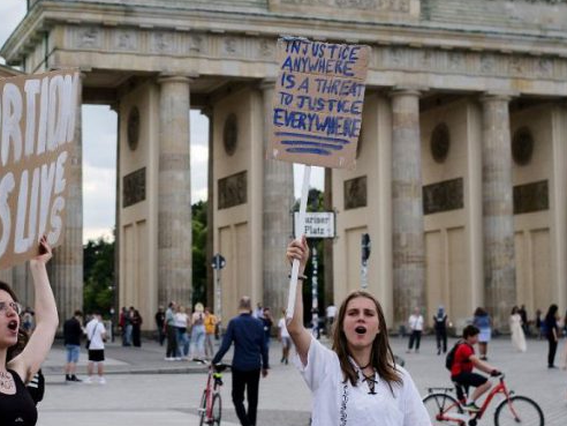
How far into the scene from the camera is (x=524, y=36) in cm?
6204

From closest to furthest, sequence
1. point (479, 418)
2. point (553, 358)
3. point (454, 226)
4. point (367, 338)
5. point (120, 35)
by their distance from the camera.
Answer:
point (367, 338)
point (479, 418)
point (553, 358)
point (120, 35)
point (454, 226)

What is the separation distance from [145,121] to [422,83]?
1389 cm

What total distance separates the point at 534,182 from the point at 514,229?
271cm

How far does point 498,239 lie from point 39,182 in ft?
186

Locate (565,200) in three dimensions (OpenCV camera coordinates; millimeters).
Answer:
(14648, -674, 64233)

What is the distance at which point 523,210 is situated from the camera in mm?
67140

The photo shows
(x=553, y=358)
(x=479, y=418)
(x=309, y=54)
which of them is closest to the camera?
(x=309, y=54)

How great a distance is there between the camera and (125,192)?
6041cm

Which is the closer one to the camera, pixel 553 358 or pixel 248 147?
pixel 553 358

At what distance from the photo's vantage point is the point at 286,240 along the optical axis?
55.8m

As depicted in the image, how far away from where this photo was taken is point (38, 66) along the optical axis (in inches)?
2186

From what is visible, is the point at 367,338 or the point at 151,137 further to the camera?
the point at 151,137

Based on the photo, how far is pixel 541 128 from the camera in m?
66.1

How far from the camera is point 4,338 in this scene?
5.03 m

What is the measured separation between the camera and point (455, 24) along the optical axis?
2403 inches

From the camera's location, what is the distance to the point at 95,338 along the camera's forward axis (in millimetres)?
29211

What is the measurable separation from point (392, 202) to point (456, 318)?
7729 millimetres

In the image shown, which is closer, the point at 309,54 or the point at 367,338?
the point at 367,338

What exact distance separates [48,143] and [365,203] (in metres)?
56.5

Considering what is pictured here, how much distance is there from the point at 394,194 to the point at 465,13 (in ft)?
34.9

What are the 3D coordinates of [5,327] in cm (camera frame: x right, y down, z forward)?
(-118, 49, 503)

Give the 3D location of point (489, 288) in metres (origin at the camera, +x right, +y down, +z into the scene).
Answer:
(10.22, 3.73, 61.15)
